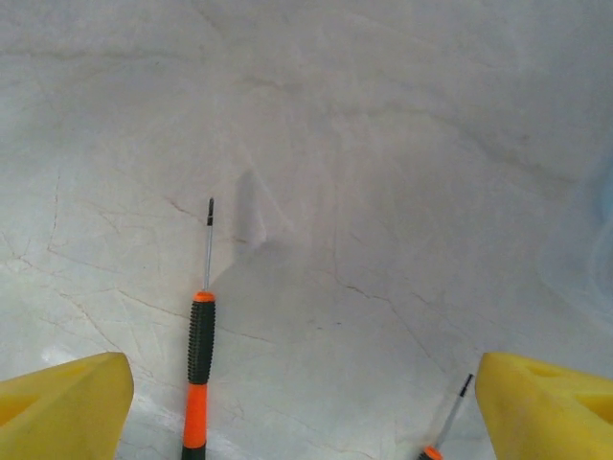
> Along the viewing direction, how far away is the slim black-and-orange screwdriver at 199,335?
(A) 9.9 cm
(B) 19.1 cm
(B)
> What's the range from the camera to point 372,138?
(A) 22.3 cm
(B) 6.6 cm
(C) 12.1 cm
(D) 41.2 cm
(A)
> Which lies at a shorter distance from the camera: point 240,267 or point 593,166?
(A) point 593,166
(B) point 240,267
(B)
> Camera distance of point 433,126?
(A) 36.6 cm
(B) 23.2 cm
(B)
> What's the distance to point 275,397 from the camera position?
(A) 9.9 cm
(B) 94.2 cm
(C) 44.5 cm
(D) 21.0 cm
(D)
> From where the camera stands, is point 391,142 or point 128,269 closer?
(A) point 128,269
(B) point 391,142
(A)
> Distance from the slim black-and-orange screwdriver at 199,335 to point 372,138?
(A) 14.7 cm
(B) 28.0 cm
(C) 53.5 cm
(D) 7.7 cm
(A)
